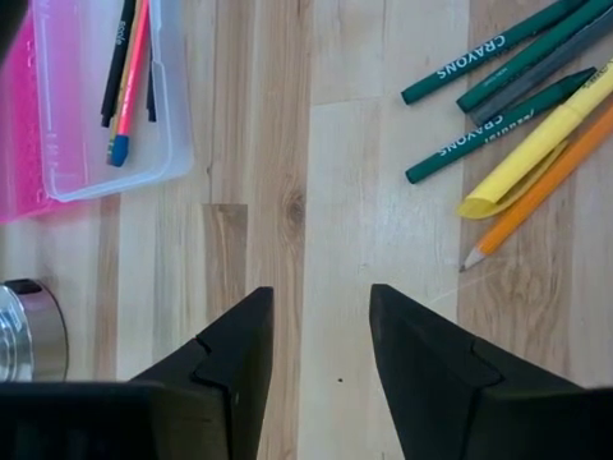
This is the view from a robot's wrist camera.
How far into the scene is point (95, 373), counting from the camera? Give it in millimetres. Digits only. 348
How far into the scene is point (598, 150), counting from the camera? Give it in millimetres. Digits only. 182
How far into the scene is point (322, 90), counting from the camera? Give it in millimetres. Digits only. 245
How far into the scene is point (439, 182), counting from the camera? Give it in millimetres. Digits only. 213
How far into the scene is point (524, 313), counting from the camera? Give it in millimetres. Digits only. 195
